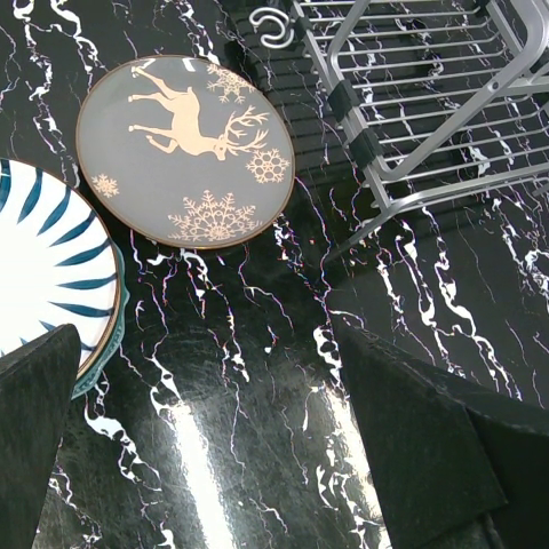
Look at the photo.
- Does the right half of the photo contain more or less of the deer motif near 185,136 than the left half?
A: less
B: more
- A
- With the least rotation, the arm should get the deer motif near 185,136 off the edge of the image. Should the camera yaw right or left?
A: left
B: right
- B
